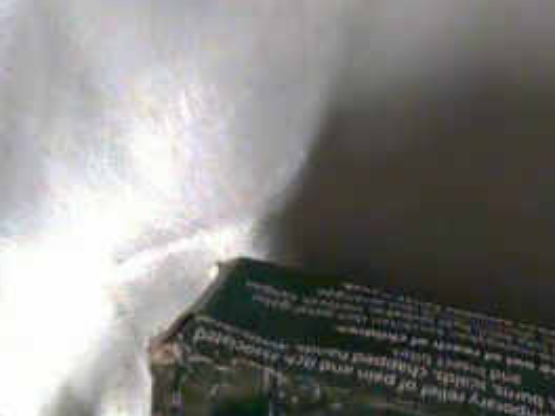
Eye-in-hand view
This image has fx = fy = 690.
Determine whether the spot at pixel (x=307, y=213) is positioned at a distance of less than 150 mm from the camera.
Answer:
yep
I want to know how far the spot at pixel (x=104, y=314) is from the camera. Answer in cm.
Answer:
Maybe 10.9 cm.
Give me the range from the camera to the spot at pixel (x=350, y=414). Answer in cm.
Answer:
Around 6.4 cm.
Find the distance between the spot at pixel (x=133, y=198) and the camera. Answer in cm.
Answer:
10.2 cm.
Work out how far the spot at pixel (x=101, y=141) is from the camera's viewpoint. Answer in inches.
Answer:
About 3.9 in from the camera.
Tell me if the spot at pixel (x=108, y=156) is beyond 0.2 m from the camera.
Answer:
nope
